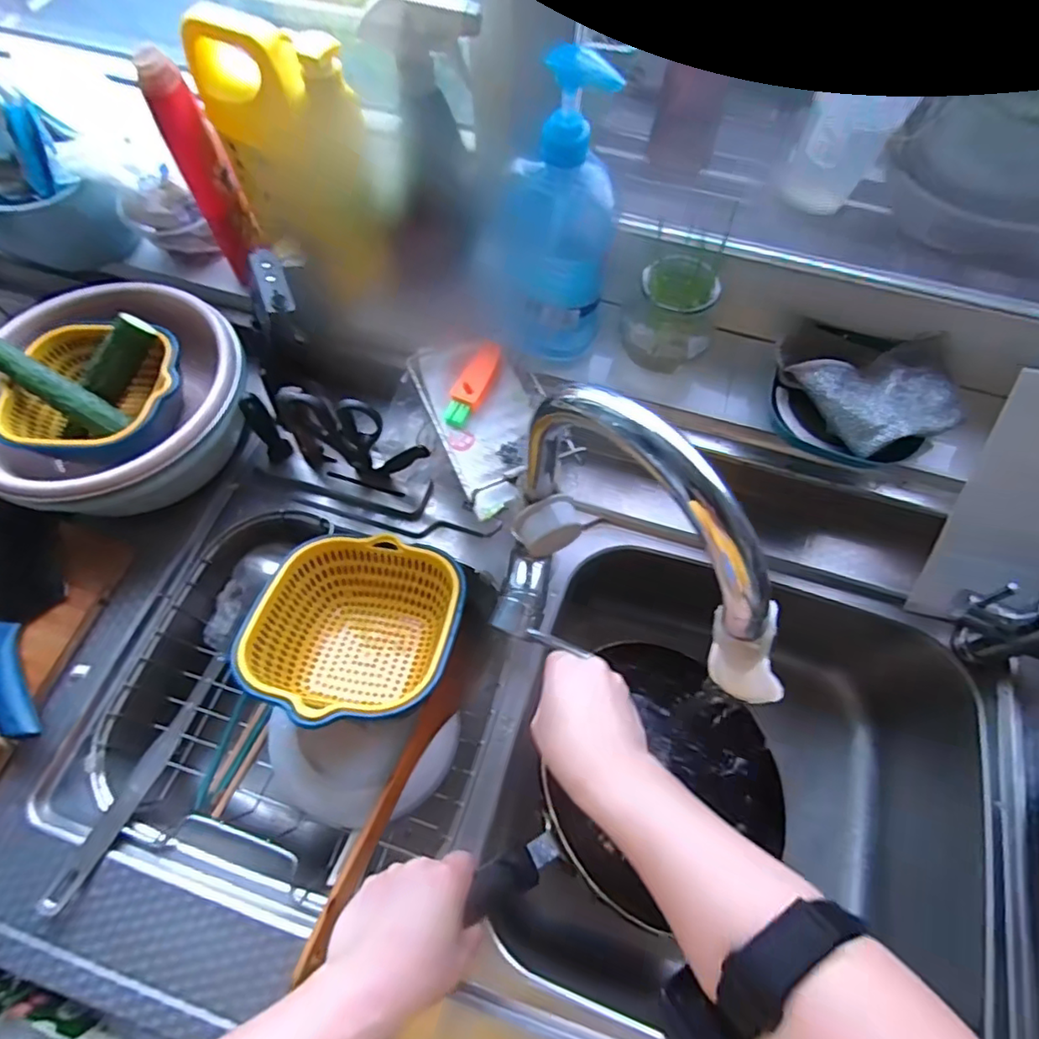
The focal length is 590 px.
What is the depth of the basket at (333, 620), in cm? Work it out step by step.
Endpoints: (239, 631), (457, 631)
Actual span ≈ 19.7 cm
Span in the image = 457 - 239 = 218 px
Distance = focal length * actual span / span in the image = 590 * 19.7 / 218 = 53.3 cm
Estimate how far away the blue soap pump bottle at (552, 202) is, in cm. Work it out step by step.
Endpoints: (588, 47), (530, 356)
Actual span ≈ 26.1 cm
Span in the image = sqrt((588 - 530)^2 + (356 - 47)^2) = 314 px
Distance = focal length * actual span / span in the image = 590 * 26.1 / 314 = 49.0 cm
